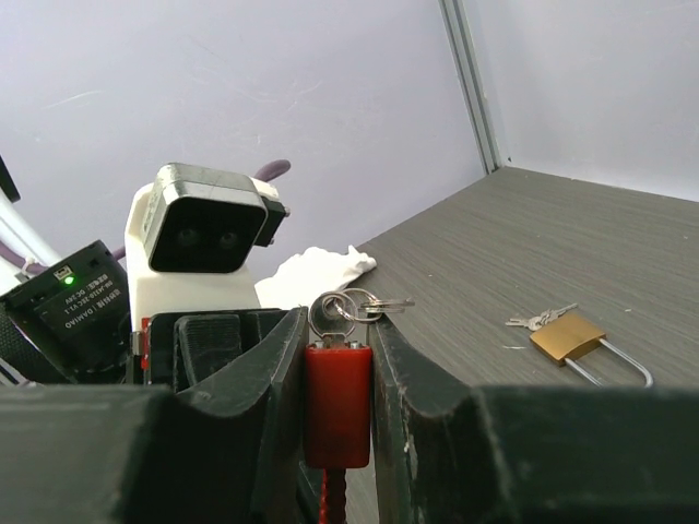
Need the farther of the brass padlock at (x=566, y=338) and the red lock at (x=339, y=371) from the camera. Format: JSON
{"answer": "brass padlock"}
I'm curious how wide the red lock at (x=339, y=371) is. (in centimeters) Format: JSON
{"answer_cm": 1.7}
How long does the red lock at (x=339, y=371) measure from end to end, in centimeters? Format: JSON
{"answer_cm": 3.1}
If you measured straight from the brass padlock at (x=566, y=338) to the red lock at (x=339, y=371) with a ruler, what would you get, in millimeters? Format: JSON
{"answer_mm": 397}
